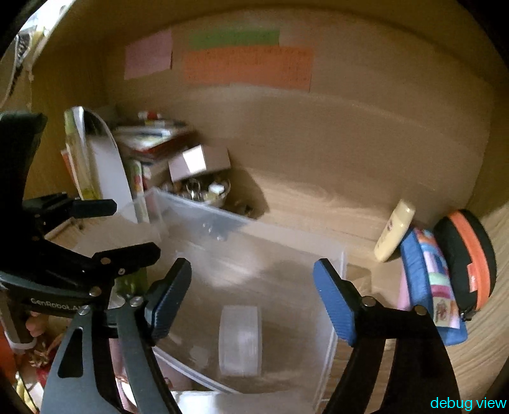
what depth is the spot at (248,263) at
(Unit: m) About 0.248 m
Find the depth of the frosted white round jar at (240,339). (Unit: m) About 0.170 m
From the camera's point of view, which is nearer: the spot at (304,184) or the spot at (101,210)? The spot at (101,210)
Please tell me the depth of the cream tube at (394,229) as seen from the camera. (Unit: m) About 0.222 m
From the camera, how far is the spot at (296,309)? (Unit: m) About 0.201 m
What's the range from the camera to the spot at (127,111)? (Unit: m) About 0.335 m
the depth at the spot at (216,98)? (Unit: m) About 0.270 m
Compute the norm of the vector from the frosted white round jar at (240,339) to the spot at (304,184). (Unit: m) About 0.234 m
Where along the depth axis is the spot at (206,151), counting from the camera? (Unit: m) About 0.262 m
